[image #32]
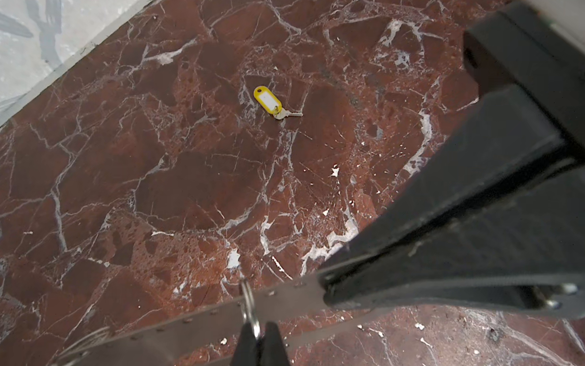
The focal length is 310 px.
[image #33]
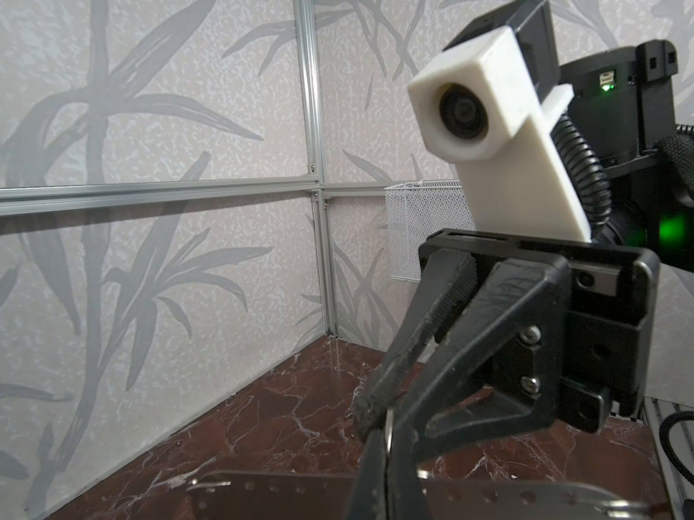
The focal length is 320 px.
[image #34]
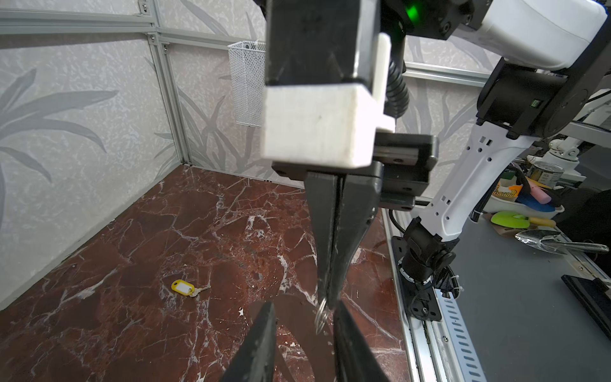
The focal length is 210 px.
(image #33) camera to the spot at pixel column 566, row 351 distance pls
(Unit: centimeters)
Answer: Looking through the camera, the spot at pixel column 566, row 351 is about 12.2cm away.
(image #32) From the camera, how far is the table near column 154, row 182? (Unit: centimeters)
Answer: Seen from the camera, the table near column 154, row 182 lies at a depth of 38.8cm.
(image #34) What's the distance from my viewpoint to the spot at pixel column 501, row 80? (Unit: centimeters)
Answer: Along the camera's viewing axis, the spot at pixel column 501, row 80 is 29.1cm out.
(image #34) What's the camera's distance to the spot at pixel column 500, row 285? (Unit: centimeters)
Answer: Measured from the camera, the spot at pixel column 500, row 285 is 51.8cm away.
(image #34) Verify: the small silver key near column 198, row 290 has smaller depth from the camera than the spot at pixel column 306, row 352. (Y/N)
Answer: N
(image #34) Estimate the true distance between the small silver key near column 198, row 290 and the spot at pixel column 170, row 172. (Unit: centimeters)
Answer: From the small silver key near column 198, row 290 to the spot at pixel column 170, row 172 it is 45.0cm.
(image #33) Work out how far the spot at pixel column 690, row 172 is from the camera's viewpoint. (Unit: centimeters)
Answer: The spot at pixel column 690, row 172 sits 15.2cm from the camera.
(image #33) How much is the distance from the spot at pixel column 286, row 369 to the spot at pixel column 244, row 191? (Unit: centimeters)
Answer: The real-world distance between the spot at pixel column 286, row 369 and the spot at pixel column 244, row 191 is approximately 37.5cm.
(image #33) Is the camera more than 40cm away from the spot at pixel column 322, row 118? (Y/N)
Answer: Y
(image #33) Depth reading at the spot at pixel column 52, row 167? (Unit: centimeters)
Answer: The estimated depth of the spot at pixel column 52, row 167 from the camera is 49.7cm.
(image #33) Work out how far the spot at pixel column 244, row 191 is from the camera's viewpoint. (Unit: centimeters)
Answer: Along the camera's viewing axis, the spot at pixel column 244, row 191 is 69.0cm out.
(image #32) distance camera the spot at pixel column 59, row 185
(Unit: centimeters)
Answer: Measured from the camera, the spot at pixel column 59, row 185 is 38.2cm away.
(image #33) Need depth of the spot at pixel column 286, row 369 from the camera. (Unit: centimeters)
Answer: The depth of the spot at pixel column 286, row 369 is 75.2cm.
